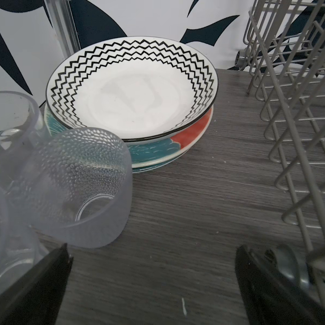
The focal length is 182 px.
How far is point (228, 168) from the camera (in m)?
0.213
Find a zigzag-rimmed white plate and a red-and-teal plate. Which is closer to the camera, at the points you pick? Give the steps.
Zigzag-rimmed white plate: at (131, 89), depth ≈ 26.7 cm
Red-and-teal plate: at (191, 135), depth ≈ 18.0 cm
Comparison: 18.0 < 26.7
Closer to the camera: red-and-teal plate
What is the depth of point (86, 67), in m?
0.263
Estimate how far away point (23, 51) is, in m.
0.320
